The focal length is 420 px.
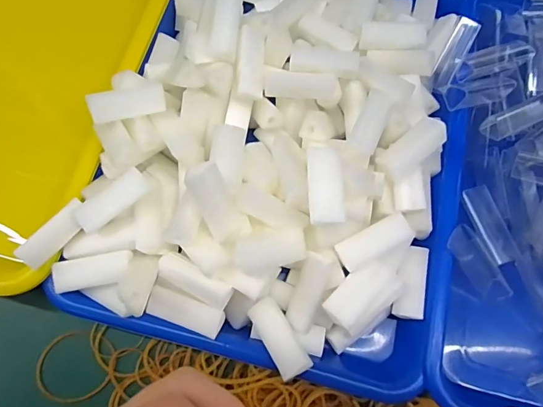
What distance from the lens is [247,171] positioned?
255mm

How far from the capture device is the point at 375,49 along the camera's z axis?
0.31 metres

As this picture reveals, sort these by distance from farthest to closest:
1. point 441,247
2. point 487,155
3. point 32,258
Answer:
point 487,155, point 441,247, point 32,258

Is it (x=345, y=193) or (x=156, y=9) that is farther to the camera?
(x=156, y=9)

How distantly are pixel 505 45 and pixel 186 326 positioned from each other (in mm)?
309

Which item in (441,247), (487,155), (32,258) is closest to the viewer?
(32,258)

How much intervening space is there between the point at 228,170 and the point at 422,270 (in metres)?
0.14

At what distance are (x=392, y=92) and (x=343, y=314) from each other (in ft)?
0.48

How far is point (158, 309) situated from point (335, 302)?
0.10 m

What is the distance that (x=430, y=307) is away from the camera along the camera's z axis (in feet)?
0.87

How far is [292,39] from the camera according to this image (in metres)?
0.31

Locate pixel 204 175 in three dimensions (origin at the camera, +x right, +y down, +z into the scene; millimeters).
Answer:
(-36, -15, 221)

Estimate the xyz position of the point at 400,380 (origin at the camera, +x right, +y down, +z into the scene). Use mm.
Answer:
(76, 106, 258)

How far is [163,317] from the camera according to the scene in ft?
0.82

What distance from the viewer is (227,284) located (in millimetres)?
240

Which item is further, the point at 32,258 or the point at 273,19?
the point at 273,19

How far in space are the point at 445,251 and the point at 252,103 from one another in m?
0.16

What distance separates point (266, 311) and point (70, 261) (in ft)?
0.40

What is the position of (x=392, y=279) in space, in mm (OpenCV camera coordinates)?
(72, 45, 255)

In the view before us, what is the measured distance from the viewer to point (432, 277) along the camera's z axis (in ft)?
0.89

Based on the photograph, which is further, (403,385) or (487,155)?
(487,155)

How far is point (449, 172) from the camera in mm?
293

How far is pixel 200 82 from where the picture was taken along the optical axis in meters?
0.26
